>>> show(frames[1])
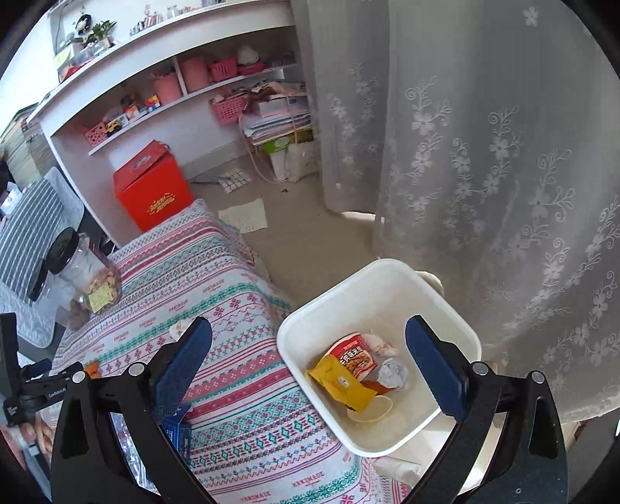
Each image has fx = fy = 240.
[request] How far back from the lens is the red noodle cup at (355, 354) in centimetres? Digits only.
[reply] 44.6
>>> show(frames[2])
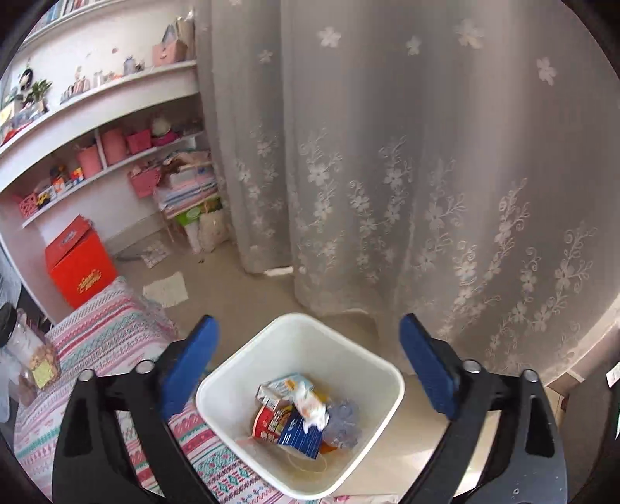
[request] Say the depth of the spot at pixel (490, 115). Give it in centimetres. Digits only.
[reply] 17.2
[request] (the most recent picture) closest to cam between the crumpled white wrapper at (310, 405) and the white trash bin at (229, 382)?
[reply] white trash bin
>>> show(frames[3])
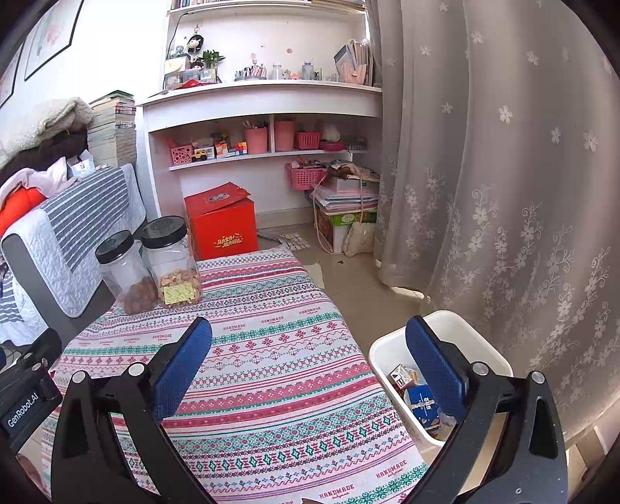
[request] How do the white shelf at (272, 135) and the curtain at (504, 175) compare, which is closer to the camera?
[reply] curtain
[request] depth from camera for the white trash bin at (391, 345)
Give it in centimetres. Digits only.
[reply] 38.6
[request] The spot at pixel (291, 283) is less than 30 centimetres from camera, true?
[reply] no
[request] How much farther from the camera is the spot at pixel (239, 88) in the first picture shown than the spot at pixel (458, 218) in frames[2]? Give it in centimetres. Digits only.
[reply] 64.2
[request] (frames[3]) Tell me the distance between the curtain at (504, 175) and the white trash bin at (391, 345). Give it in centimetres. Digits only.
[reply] 44.1
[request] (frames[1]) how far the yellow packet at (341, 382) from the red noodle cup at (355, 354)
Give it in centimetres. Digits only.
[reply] 6.4
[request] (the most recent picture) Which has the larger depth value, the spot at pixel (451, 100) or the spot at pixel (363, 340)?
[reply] spot at pixel (363, 340)
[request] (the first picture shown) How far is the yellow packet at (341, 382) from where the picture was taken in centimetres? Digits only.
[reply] 41.5
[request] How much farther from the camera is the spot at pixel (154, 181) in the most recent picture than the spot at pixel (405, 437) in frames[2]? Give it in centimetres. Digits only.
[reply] 31.9
